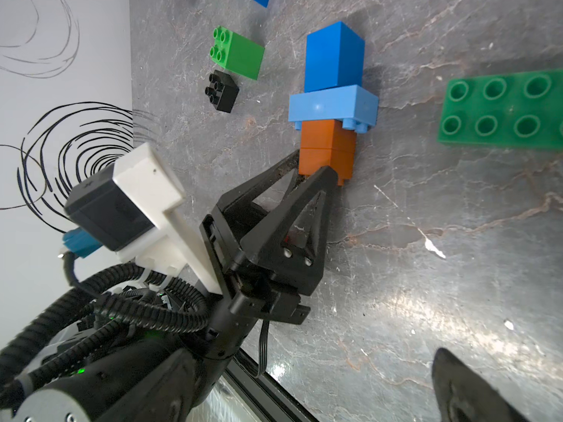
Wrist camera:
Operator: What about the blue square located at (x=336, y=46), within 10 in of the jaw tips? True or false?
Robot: True
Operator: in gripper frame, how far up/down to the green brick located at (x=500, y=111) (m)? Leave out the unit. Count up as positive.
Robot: 0.075
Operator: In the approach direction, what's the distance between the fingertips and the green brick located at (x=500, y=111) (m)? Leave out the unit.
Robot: 0.073
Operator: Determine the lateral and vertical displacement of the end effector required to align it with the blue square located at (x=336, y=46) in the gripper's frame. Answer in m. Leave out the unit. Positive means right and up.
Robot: (0.015, 0.106)
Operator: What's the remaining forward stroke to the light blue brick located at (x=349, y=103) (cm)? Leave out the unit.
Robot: 12.2
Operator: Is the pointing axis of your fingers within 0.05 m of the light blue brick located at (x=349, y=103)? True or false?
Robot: False
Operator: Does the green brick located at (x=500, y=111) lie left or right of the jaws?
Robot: right
